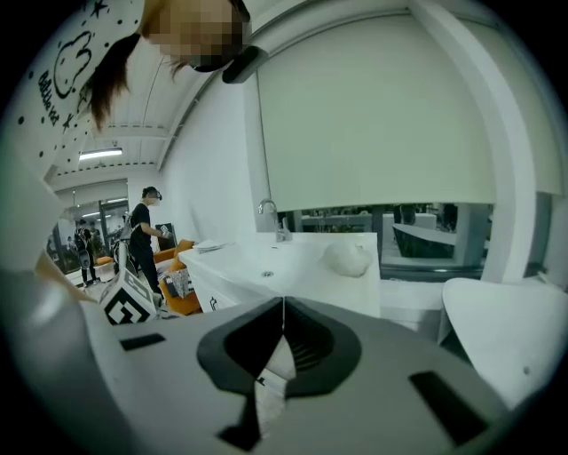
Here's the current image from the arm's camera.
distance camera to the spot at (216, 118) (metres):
1.051
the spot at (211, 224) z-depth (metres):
1.374
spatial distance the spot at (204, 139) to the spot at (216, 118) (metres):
0.288
